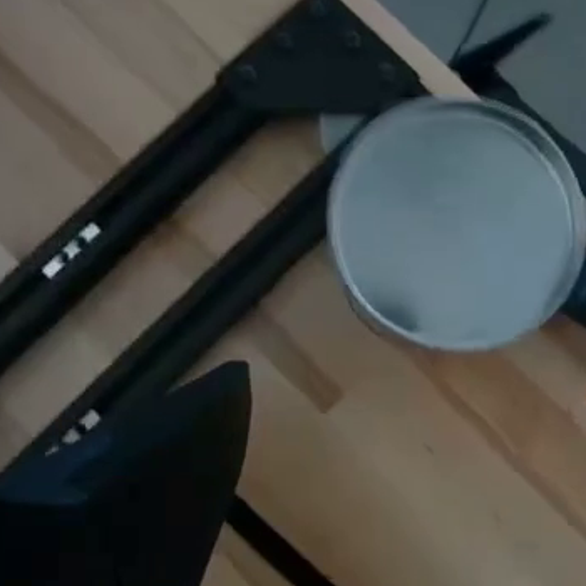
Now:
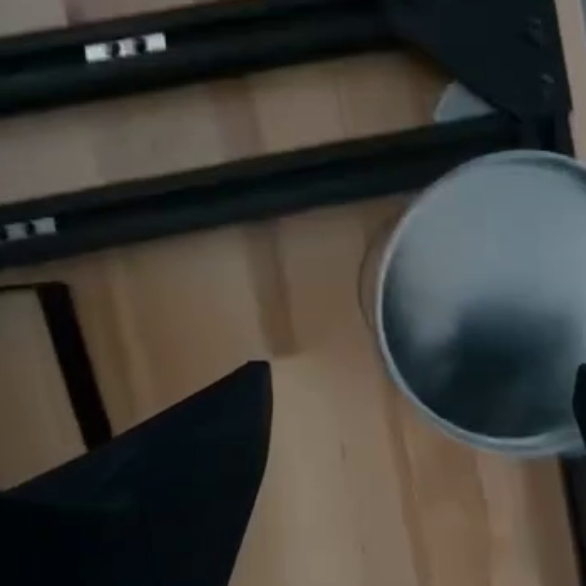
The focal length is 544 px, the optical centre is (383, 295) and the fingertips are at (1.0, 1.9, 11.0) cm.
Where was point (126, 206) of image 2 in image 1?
[141, 366]
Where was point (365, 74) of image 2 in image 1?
[256, 154]
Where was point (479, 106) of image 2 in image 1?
[351, 118]
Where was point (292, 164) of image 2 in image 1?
[242, 253]
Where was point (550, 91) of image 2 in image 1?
[391, 73]
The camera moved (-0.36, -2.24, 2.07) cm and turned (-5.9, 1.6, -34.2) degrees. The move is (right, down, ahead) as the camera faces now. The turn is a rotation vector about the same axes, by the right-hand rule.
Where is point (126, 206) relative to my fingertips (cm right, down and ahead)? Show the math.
Same point in image 1: (141, 366)
Lens distortion: small
With the camera's turn undone = (141, 366) rotated by (5.9, -1.6, 34.2) degrees = (140, 158)
Disparity in y = 158 - 206 = -48 px
Pixels from centre = 158 - 295 = -137 px
Depth = (focal length × move down - pixels from centre × move ahead) / disparity = (544 × (-2.24) - (-137) × 2.07) / (-48) = (-1218.56 - (-283.59)) / (-48) = -934.97 / (-48) = 19.5 cm
Right of the camera = (x - centre x) × depth / focal length = (126 - 383) × 19.5 / 544 = -9.2 cm
Down from the camera = (y - centre y) × depth / focal length = (206 - 295) × 19.5 / 544 = -3.2 cm
From the fingertips = (right, down, depth) - fingertips = (-9.2, -3.2, 19.5) - (1.0, 1.9, 11.0) = (-10.2, -5.1, 8.5) cm
Between the fingers? no
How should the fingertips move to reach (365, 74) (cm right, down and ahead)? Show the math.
Same point in image 1: (256, 154)
Lens distortion: small
With the camera's turn undone = (256, 154) rotated by (5.9, -1.6, 34.2) degrees = (358, 40)
Disparity in y = 40 - 74 = -34 px
Pixels from centre = 40 - 295 = -255 px
Depth = (focal length × move down - pixels from centre × move ahead) / disparity = (544 × (-2.24) - (-255) × 2.07) / (-34) = (-1218.56 - (-527.85)) / (-34) = -690.71 / (-34) = 20.3 cm
Right of the camera = (x - centre x) × depth / focal length = (365 - 383) × 20.3 / 544 = -0.7 cm
Down from the camera = (y - centre y) × depth / focal length = (74 - 295) × 20.3 / 544 = -8.2 cm
From the fingertips = (right, down, depth) - fingertips = (-0.7, -8.2, 20.3) - (1.0, 1.9, 11.0) = (-1.7, -10.1, 9.3) cm
Between the fingers? no
